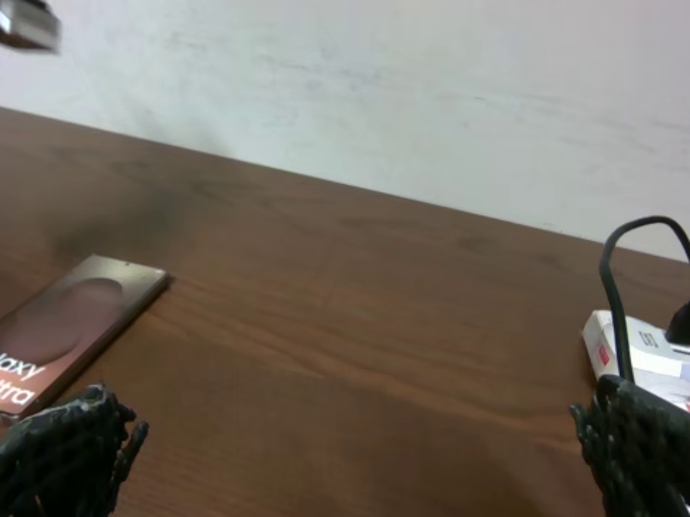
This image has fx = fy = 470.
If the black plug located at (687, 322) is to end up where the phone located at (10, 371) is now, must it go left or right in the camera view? left
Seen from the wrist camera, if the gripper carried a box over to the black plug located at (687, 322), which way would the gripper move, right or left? right
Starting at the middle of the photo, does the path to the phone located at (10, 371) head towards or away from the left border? towards
